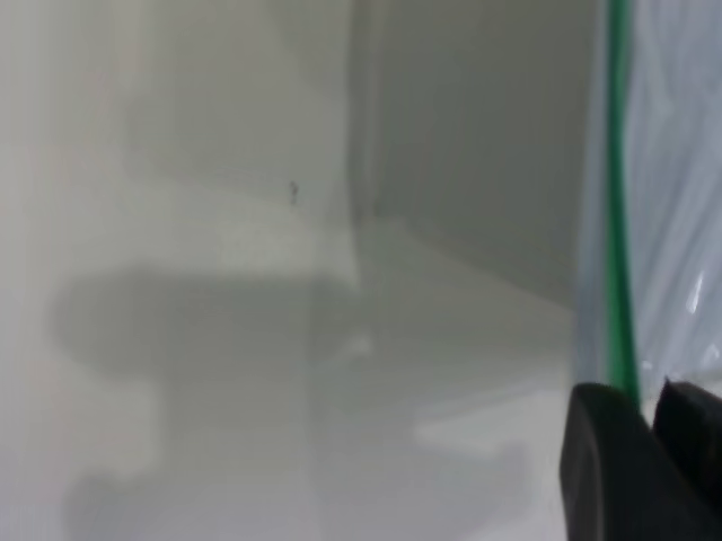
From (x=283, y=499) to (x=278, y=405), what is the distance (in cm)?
3.2

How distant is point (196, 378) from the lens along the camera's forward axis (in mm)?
226

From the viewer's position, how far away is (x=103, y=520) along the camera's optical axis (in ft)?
0.72

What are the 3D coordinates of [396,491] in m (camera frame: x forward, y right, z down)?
(0.242, 0.010, 0.075)

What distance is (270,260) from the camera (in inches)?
9.12

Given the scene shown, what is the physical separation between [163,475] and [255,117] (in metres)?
0.12

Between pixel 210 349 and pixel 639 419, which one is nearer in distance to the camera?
pixel 639 419

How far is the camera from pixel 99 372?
0.721ft

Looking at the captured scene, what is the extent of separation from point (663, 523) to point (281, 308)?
0.534 ft

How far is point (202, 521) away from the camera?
0.742ft

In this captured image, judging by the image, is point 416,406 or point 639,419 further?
point 416,406

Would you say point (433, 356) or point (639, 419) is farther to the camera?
point (433, 356)

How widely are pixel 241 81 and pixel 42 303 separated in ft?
0.31

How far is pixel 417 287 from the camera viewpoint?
24.3cm

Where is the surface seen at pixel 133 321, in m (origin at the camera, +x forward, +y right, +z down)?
(0.222, -0.075, 0.014)

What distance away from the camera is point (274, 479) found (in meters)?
0.23

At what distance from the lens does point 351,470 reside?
9.37 inches
